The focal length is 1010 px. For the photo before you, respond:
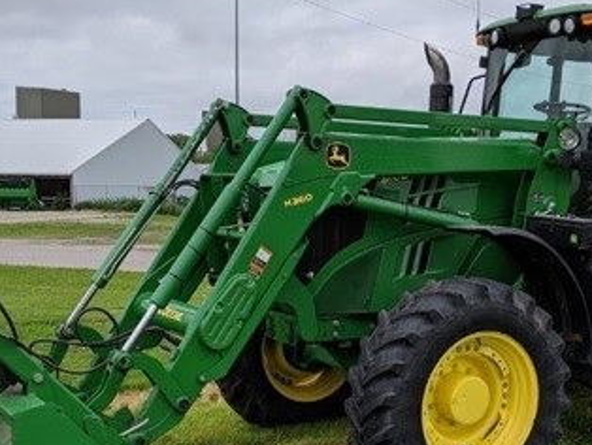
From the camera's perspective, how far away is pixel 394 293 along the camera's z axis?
17.4 ft

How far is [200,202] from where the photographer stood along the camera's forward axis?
5382mm

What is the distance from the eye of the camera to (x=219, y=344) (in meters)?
4.33

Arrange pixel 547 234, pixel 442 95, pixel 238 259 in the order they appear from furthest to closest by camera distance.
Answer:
pixel 442 95 → pixel 547 234 → pixel 238 259

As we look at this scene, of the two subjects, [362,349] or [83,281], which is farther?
[83,281]

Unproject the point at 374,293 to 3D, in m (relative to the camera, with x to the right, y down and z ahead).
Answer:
(0.41, 0.37, 5.26)

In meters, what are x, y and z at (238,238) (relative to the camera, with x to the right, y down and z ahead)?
(-0.28, 0.08, 4.97)

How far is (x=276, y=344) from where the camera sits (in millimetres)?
6010

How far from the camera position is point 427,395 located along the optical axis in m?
4.54

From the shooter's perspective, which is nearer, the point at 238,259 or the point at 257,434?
the point at 238,259

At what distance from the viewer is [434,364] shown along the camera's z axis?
4.47 metres

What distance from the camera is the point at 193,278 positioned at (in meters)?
4.89

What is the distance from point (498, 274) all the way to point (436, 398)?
1141 millimetres

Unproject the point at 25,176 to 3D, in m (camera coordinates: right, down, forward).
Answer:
(-13.34, -2.23, 50.72)

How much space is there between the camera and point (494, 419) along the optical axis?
4803mm

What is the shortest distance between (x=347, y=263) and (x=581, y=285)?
1.22m

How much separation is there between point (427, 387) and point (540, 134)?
1.77 meters

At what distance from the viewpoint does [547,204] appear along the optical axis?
5.53 metres

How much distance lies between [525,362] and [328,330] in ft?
3.37

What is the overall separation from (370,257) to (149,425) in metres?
1.61

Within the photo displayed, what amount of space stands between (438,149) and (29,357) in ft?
7.50

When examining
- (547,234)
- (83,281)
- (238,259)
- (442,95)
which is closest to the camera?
(238,259)

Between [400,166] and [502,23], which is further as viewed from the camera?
[502,23]
